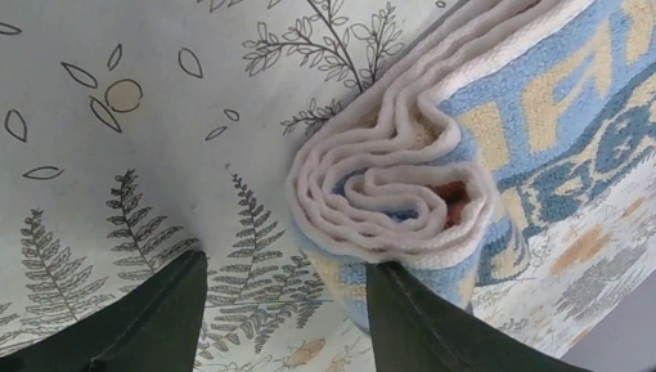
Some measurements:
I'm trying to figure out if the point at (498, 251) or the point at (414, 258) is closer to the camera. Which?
The point at (414, 258)
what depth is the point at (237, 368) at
Approximately 0.206 m
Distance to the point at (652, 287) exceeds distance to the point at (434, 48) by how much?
Approximately 0.595 m
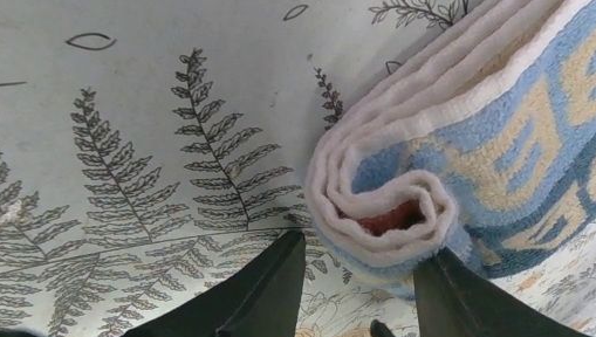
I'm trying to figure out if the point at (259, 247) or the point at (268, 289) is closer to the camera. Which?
The point at (268, 289)
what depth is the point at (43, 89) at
Approximately 0.089 m
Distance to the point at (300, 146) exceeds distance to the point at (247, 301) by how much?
Approximately 0.034 m
